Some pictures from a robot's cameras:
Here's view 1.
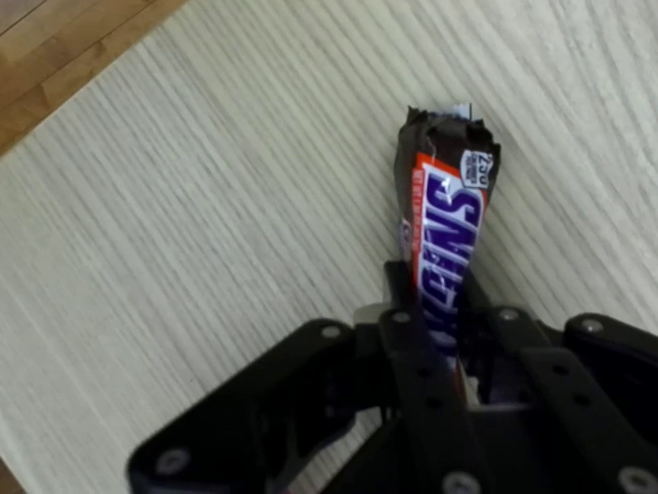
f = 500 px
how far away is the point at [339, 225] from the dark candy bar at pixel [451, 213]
2 inches

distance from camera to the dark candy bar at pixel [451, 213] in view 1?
5 inches

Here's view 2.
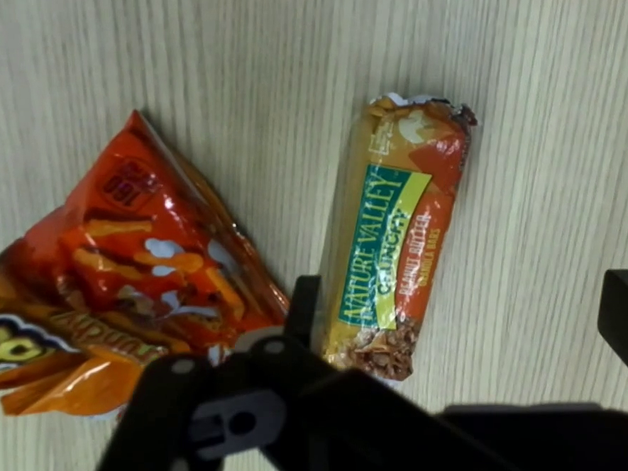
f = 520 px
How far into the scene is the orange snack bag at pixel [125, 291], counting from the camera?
7 inches

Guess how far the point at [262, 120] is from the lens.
8 inches

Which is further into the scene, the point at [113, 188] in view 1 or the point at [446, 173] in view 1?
the point at [113, 188] in view 1

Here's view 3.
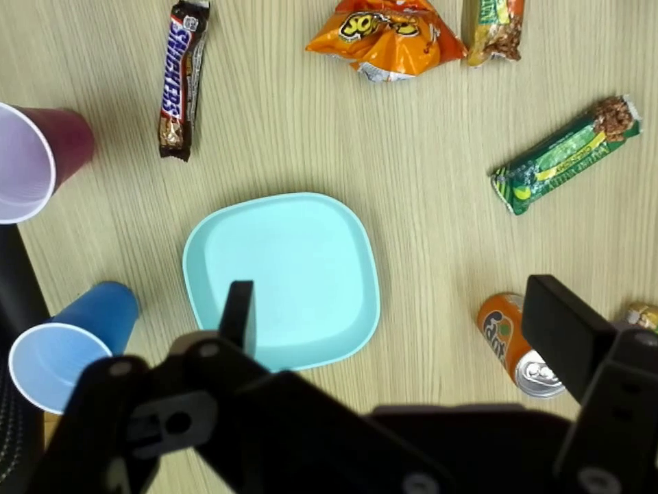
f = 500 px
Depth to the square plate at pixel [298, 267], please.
20 inches

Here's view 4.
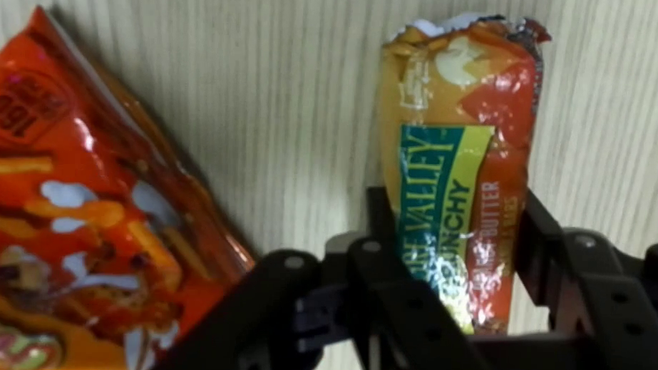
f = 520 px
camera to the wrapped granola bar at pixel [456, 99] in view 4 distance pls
5 inches

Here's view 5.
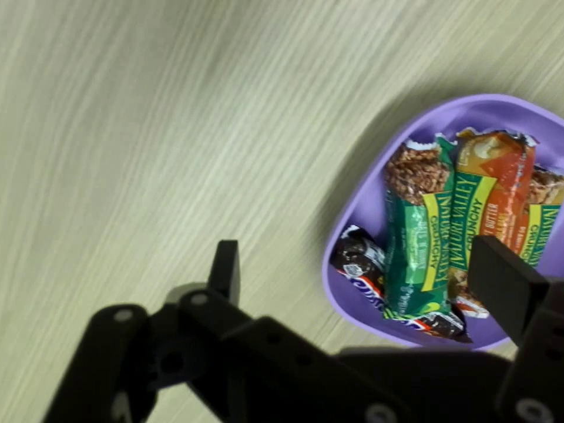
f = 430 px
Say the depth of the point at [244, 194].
11 inches

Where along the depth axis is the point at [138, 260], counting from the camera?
12 inches

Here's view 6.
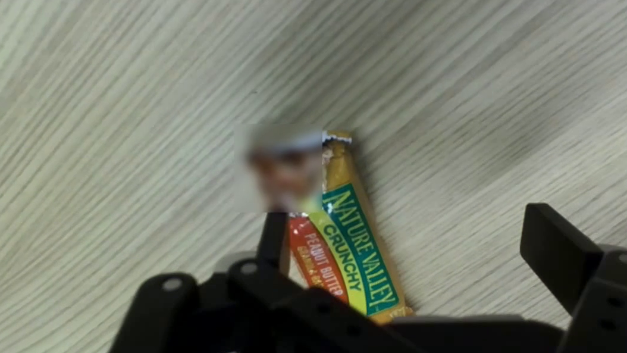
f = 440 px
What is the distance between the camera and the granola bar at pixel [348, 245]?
8 inches

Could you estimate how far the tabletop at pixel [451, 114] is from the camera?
7 inches

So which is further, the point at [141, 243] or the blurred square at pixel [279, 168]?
the point at [141, 243]

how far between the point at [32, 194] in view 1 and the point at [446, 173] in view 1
6 inches

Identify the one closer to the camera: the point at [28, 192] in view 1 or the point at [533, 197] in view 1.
the point at [533, 197] in view 1

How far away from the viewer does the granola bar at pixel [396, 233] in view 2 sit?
8 inches

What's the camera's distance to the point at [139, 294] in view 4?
5 inches

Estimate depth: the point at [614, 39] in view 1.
6 inches

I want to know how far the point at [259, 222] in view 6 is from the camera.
8 inches

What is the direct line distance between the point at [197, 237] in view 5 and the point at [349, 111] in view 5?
5 inches

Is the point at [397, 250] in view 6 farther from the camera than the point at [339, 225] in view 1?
yes

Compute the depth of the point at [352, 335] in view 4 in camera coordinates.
5 inches

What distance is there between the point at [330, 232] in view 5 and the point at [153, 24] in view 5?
6 inches

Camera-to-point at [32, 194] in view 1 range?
8 inches

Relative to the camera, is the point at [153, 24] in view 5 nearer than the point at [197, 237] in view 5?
yes

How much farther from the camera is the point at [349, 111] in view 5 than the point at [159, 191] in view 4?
5 inches

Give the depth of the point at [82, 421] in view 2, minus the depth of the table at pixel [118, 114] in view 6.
2 inches

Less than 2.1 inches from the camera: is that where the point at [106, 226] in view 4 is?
no

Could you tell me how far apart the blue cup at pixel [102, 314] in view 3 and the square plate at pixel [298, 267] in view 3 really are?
8 inches

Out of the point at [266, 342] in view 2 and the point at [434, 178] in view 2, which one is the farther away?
the point at [434, 178] in view 2

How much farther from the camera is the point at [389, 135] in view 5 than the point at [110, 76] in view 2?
3 inches

